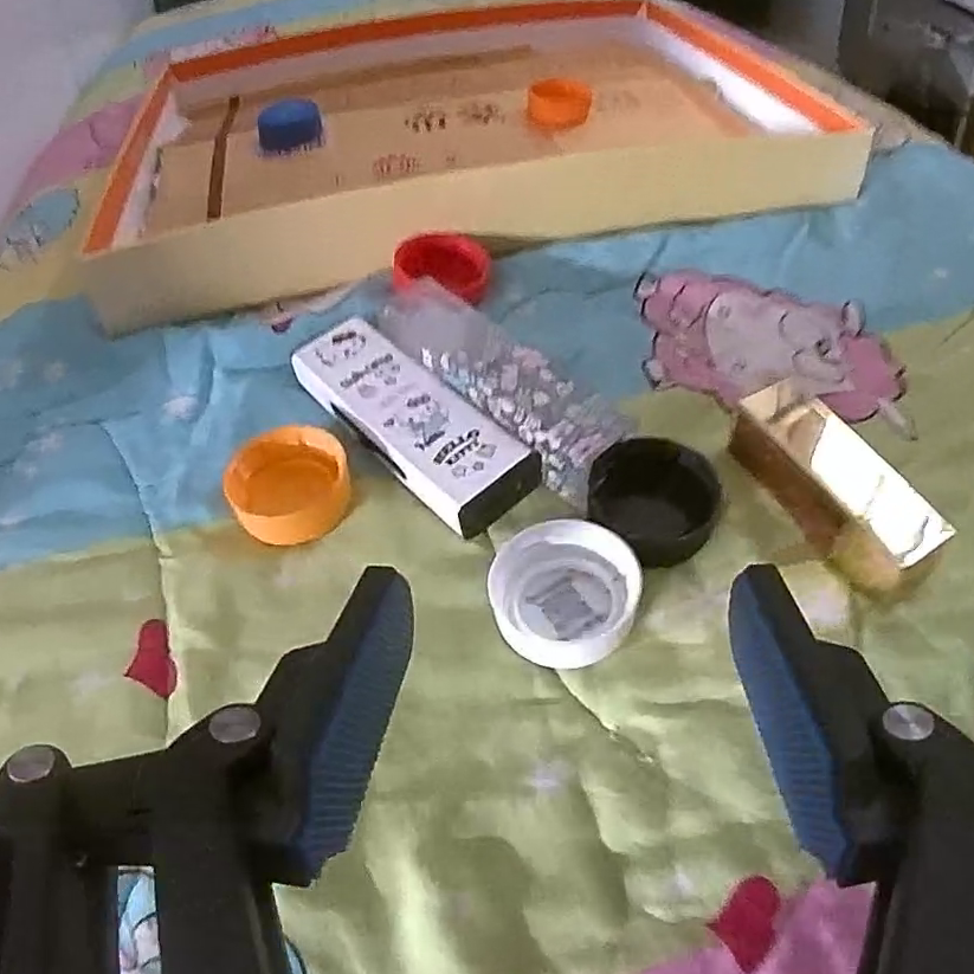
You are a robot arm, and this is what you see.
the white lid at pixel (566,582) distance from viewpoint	147mm
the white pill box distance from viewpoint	169mm
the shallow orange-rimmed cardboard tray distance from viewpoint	294mm
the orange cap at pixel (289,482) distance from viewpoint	165mm
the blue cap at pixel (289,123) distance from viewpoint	290mm
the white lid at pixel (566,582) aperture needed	30mm
